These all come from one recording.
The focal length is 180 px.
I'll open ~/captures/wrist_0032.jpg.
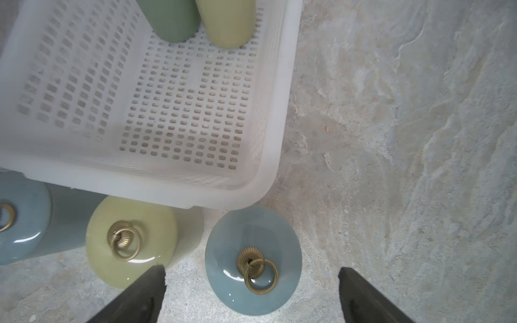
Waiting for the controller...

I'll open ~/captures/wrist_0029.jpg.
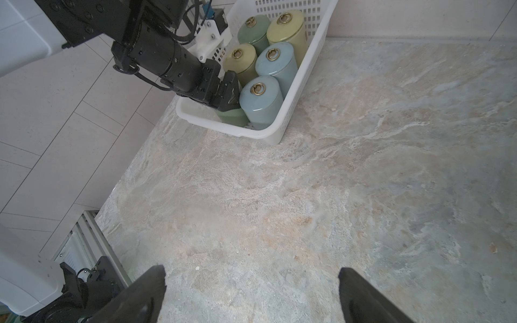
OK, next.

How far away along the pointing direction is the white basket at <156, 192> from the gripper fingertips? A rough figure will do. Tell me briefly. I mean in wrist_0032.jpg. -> 58 millimeters.
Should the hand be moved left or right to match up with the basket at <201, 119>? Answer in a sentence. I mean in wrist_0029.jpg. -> That's left.
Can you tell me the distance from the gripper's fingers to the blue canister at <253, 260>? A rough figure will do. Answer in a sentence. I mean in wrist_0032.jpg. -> It's 43 millimeters.
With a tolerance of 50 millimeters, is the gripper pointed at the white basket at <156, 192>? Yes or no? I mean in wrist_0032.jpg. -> No
